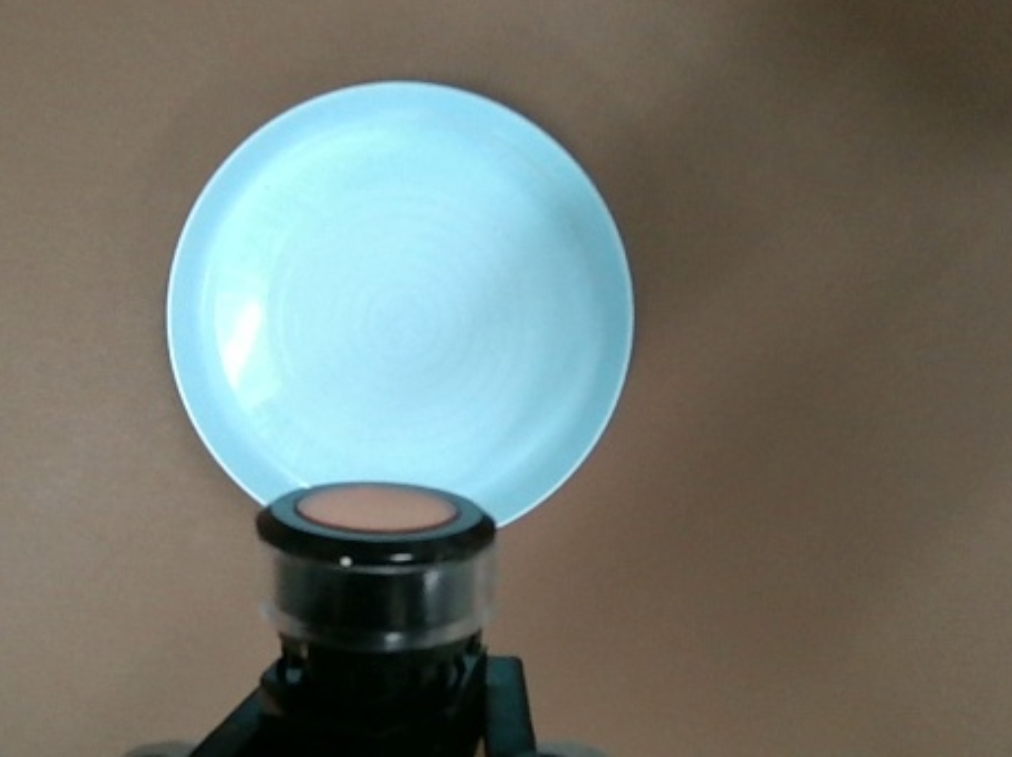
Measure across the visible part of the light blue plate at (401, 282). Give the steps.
Physical size ≈ 18.7 cm
Edges: (170, 277), (630, 317)
Size in the image = √((630 - 170)² + (317 - 277)²) = 462 px
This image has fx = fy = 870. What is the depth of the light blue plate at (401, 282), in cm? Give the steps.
Depth = focal length · physical size / size in the image = 870 · 18.7 / 462 = 35.2 cm
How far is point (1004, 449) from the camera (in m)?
0.40
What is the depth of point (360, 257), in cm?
35.3
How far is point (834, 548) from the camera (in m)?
0.40
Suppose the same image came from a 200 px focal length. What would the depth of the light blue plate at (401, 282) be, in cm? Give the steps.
Depth = focal length · physical size / size in the image = 200 · 18.7 / 462 = 8.1 cm
